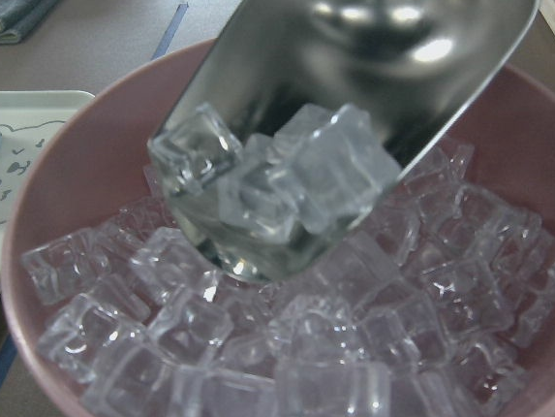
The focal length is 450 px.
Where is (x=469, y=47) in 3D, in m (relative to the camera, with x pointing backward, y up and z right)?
(-0.157, 0.056, 0.067)

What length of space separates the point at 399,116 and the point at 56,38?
41.6 centimetres

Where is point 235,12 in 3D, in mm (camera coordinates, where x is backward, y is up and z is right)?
(-180, 78, -16)

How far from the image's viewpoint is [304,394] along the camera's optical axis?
10.7 cm

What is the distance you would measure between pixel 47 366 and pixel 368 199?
99 millimetres

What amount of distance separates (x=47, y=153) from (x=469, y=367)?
6.75 inches

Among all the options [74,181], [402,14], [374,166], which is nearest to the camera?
[374,166]

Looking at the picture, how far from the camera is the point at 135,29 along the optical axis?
0.45 metres

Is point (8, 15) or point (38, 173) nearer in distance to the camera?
point (38, 173)

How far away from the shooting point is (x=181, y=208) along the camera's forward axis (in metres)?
0.14

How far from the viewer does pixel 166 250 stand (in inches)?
6.96

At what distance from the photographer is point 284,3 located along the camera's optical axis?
17.0 cm

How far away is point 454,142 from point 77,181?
6.58 inches

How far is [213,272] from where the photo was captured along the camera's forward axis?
155 mm

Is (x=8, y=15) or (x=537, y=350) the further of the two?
(x=8, y=15)

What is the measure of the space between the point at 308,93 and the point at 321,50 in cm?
1.6

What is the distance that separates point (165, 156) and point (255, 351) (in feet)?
0.22

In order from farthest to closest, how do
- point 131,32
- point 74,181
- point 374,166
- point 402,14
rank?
1. point 131,32
2. point 74,181
3. point 402,14
4. point 374,166

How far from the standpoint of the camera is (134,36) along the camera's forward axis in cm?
44.0

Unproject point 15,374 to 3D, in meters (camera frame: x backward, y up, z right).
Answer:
(-0.216, -0.080, -0.126)

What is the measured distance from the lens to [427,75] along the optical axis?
158 millimetres

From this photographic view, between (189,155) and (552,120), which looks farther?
(552,120)

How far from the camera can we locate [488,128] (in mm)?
198
